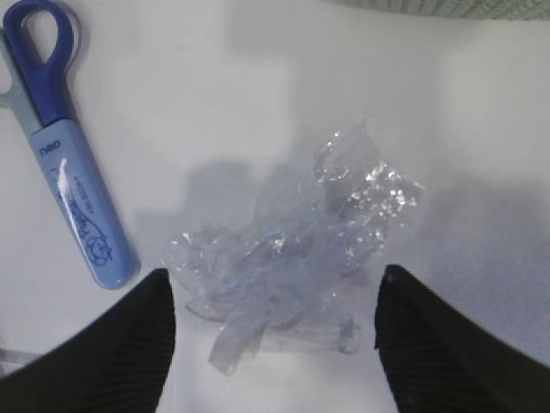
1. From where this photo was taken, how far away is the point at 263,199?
0.156 m
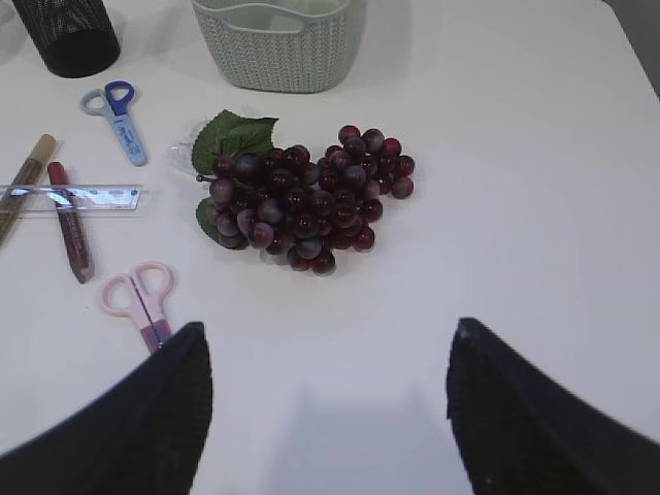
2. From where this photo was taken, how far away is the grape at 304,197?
0.350 m
